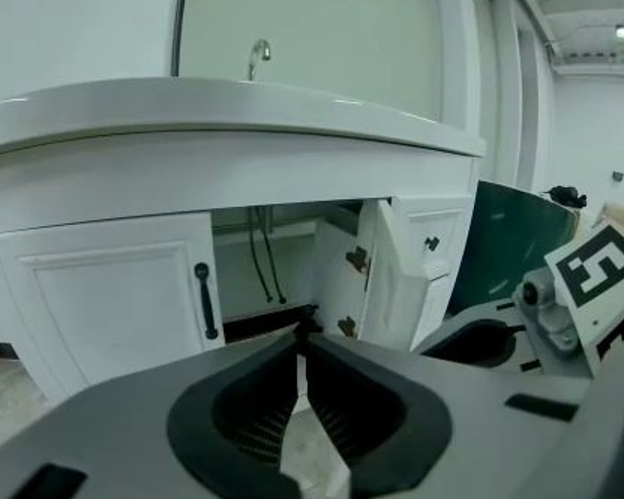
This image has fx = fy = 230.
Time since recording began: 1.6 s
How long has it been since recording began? It has been 1.6 s since recording began.
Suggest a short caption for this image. Gripper facing an open sink cabinet
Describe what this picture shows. A gripper with black fingers is in front of a white sink cabinet with one door open, with a curved metal faucet above the countertop and a black-and-white marker at the right.
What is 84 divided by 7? 84 divided by 7 is 12.
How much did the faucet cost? The photo doesn't show what the faucet cost, so I can't tell.
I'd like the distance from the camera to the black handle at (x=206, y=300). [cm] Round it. about 28 cm
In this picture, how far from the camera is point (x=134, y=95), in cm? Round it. about 15 cm
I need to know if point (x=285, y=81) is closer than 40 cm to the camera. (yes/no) no
